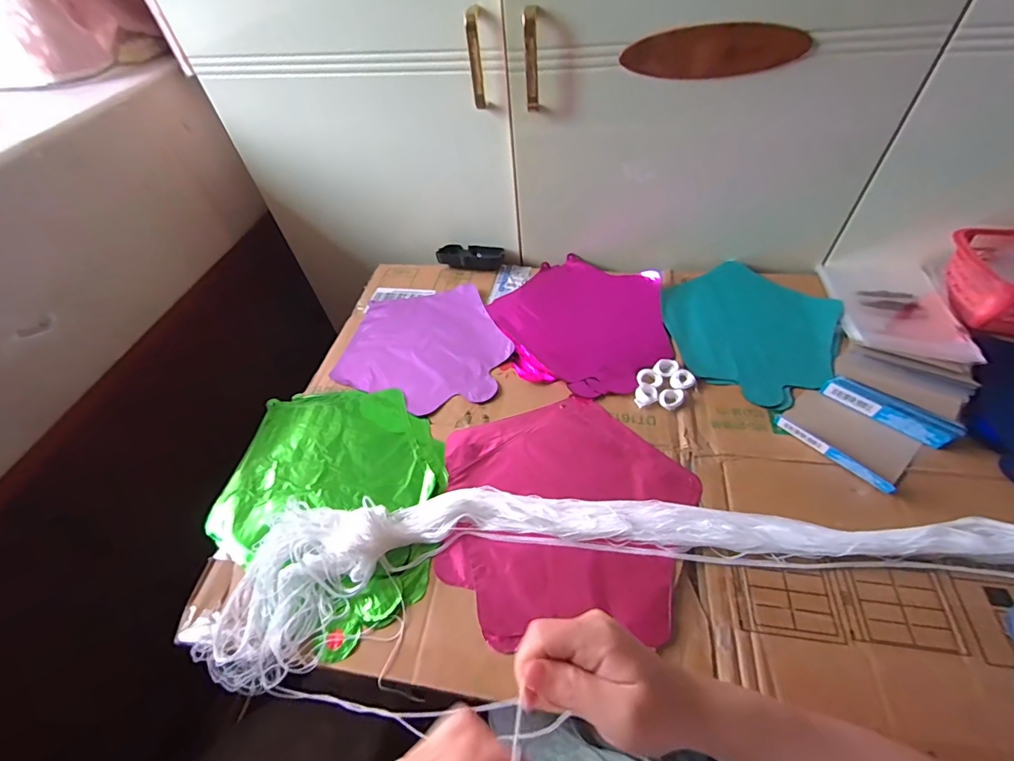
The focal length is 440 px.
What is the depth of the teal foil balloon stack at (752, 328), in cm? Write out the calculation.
Edge pixels: (661, 301), (833, 367)
Real size ≈ 24.9 cm
Size in the image = √((833 - 661)² + (367 - 301)²) = 184 px
Distance from the camera = focal length · real size / size in the image = 440 · 24.9 / 184 = 59.5 cm
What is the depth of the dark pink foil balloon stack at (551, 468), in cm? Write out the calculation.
Edge pixels: (446, 488), (702, 488)
Real size ≈ 25.9 cm
Size in the image = 702 - 446 = 256 px
Distance from the camera = focal length · real size / size in the image = 440 · 25.9 / 256 = 44.5 cm
